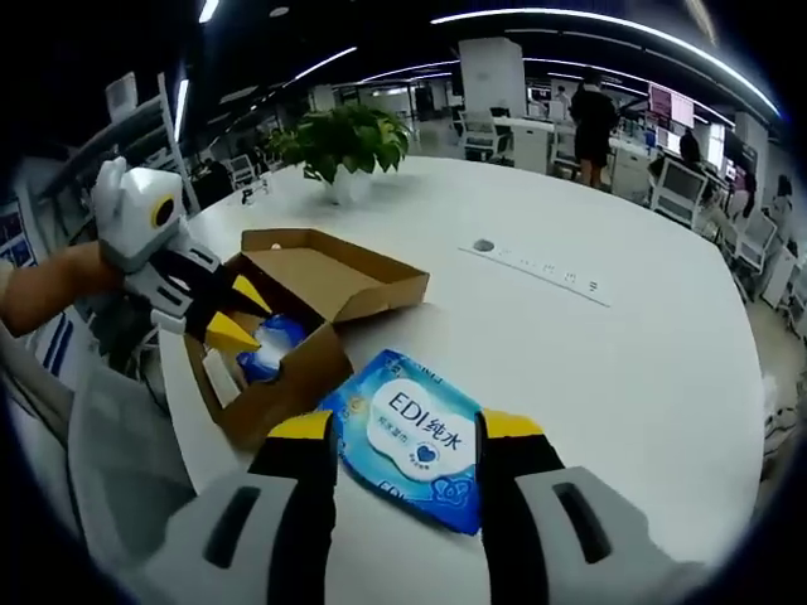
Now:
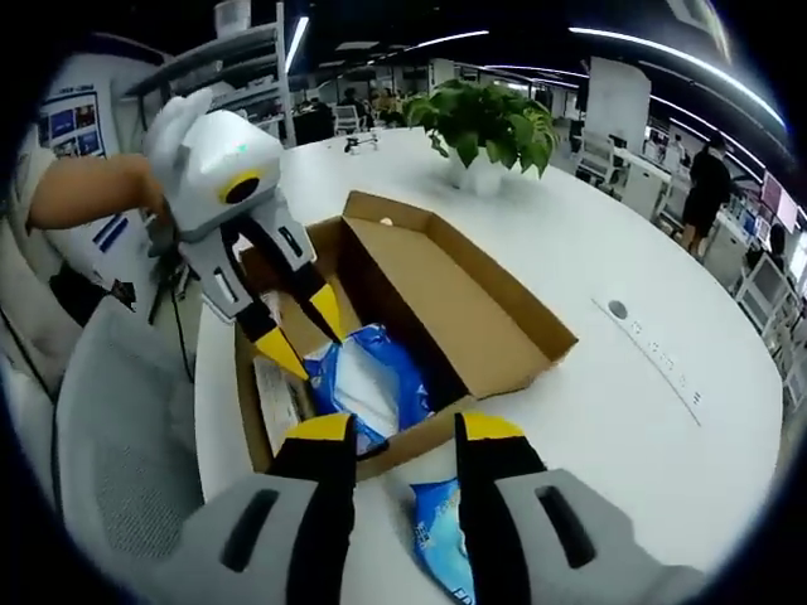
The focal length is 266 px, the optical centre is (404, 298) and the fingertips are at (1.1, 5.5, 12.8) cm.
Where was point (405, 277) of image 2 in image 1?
[294, 279]
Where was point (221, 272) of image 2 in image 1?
[162, 289]
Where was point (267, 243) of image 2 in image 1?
[187, 262]
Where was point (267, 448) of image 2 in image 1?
[219, 406]
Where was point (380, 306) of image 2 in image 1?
[281, 305]
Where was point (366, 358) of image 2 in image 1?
[276, 337]
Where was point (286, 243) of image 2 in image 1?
[199, 258]
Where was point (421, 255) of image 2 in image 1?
[308, 262]
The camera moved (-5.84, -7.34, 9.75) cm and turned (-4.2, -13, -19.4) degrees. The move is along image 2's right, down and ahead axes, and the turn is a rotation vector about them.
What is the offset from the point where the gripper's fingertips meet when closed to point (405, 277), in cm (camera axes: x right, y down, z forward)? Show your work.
In image 1: (294, 279)
Lens distortion: too large to triangulate
Estimated depth ≈ 26.4 cm
Right of the camera = (x − centre x) × depth ÷ focal length = (405 − 404) × 26.4 ÷ 266 = 0.1 cm
Down from the camera = (y − centre y) × depth ÷ focal length = (277 − 298) × 26.4 ÷ 266 = -2.1 cm
Offset = (right, down, depth) − fingertips = (0.1, -2.1, 26.4) − (1.1, 5.5, 12.8) = (-1.0, -7.6, 13.6) cm
Between the fingers? no
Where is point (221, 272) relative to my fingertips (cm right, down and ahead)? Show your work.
In image 1: (162, 289)
Lens distortion: too large to triangulate
Estimated depth ≈ 14.6 cm
Right of the camera ≈ -12.2 cm
Down from the camera ≈ -1.7 cm
Offset = (right, down, depth) − fingertips = (-12.2, -1.7, 14.6) − (1.1, 5.5, 12.8) = (-13.3, -7.2, 1.8) cm
Between the fingers? no
